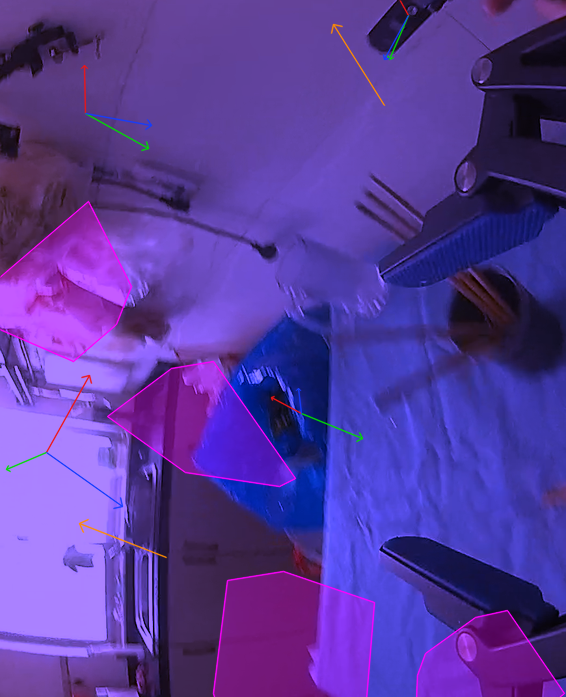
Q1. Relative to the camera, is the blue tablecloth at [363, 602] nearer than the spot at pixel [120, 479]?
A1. Yes.

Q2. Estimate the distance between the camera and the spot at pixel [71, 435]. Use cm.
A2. Seen from the camera, the spot at pixel [71, 435] lies at a depth of 177 cm.

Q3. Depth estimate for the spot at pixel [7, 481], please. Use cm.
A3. The spot at pixel [7, 481] is at a depth of 154 cm.

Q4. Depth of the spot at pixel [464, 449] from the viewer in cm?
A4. The spot at pixel [464, 449] has a depth from the camera of 40 cm.

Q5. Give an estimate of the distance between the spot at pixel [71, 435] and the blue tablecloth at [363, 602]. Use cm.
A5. The distance separating the spot at pixel [71, 435] and the blue tablecloth at [363, 602] is roughly 177 cm.

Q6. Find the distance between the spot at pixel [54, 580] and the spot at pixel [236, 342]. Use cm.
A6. The distance separating the spot at pixel [54, 580] and the spot at pixel [236, 342] is roughly 151 cm.

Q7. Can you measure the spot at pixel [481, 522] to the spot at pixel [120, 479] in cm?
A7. Measured point to point, the spot at pixel [481, 522] and the spot at pixel [120, 479] are 184 cm apart.

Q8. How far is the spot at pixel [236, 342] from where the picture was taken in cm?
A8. The camera sees the spot at pixel [236, 342] at a depth of 131 cm.

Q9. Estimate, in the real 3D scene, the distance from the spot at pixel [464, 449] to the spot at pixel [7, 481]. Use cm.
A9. The 3D distance between the spot at pixel [464, 449] and the spot at pixel [7, 481] comes to 199 cm.

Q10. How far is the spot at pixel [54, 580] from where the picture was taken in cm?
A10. From the viewpoint of this photo, the spot at pixel [54, 580] is 149 cm away.

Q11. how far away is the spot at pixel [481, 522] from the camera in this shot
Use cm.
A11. The camera sees the spot at pixel [481, 522] at a depth of 35 cm.

